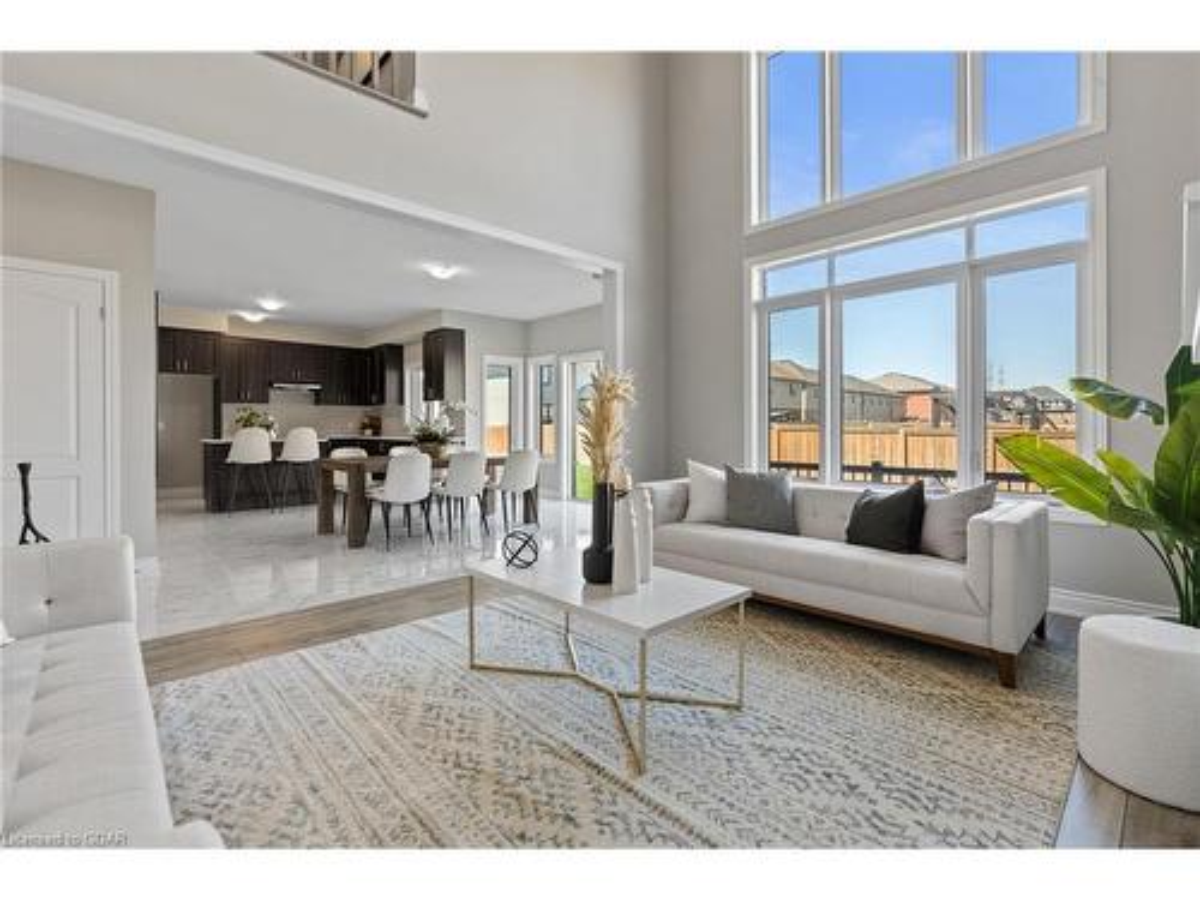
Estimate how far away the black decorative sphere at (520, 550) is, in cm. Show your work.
Endpoints: (520, 527), (520, 569)
Physical size ≈ 18.8 cm
Size in pixels = 569 − 527 = 42 px
Focal length ≈ 590 px
Depth = focal length × physical size ÷ size in pixels = 590 × 18.8 ÷ 42 = 264.1 cm
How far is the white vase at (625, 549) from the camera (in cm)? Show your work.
Endpoints: (626, 494), (625, 593)
Physical size ≈ 37.1 cm
Size in pixels = √((626 − 625)² + (593 − 494)²) = 99 px
Depth = focal length × physical size ÷ size in pixels = 590 × 37.1 ÷ 99 = 221.1 cm
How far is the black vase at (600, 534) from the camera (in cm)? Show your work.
Endpoints: (600, 482), (596, 585)
Physical size ≈ 40.7 cm
Size in pixels = √((600 − 596)² + (585 − 482)²) = 103 px
Depth = focal length × physical size ÷ size in pixels = 590 × 40.7 ÷ 103 = 233.1 cm
